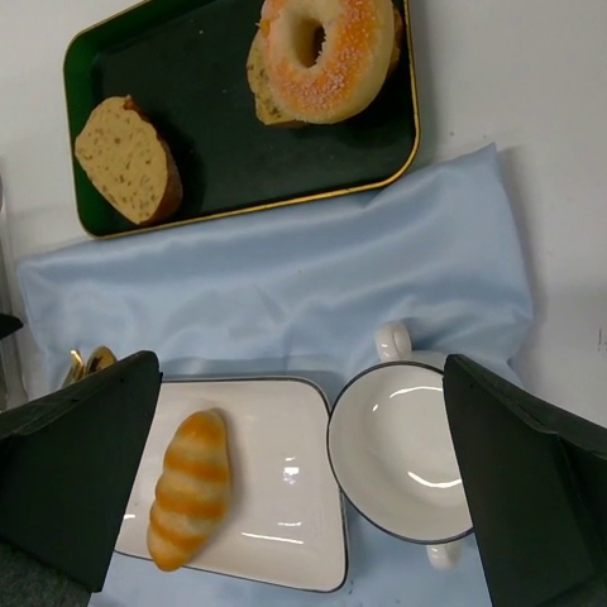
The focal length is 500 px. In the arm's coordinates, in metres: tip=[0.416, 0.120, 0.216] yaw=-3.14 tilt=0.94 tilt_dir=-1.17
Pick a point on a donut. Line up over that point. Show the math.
Donut: pixel (326, 51)
Going straight down, the gripper lands at: (449, 322)
Gap right in the image ~ -0.056 m
Gap up in the image ~ 0.154 m
Image right, in the arm's axes = (cos(yaw), sin(yaw)) = (cos(-3.14), sin(-3.14)) = (-1.000, -0.002)
Image up, in the arm's axes = (-sin(yaw), cos(yaw)) = (0.002, -1.000)
Move = gap right * image right + gap up * image up = -0.056 * (-1.000, -0.002) + 0.154 * (0.002, -1.000) = (0.056, -0.154) m
New position = tip + move = (0.416, 0.120) + (0.056, -0.154) = (0.472, -0.034) m
Length of the move = sqrt(0.056**2 + (-0.154)**2) = 0.164 m
Lined up before the move (within 0.02 m)? 0.164 >= 0.02, so no
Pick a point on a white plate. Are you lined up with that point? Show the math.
White plate: pixel (282, 487)
Going straight down, the gripper lands at: (449, 322)
Gap right in the image ~ -0.118 m
Gap up in the image ~ -0.127 m
Image right, in the arm's axes = (cos(yaw), sin(yaw)) = (cos(-3.14), sin(-3.14)) = (-1.000, -0.002)
Image up, in the arm's axes = (-sin(yaw), cos(yaw)) = (0.002, -1.000)
Move = gap right * image right + gap up * image up = -0.118 * (-1.000, -0.002) + (-0.127) * (0.002, -1.000) = (0.118, 0.127) m
New position = tip + move = (0.416, 0.120) + (0.118, 0.127) = (0.534, 0.247) m
Length of the move = sqrt(0.118**2 + 0.127**2) = 0.173 m
Lined up (within 0.02 m)? 0.173 >= 0.02, so no
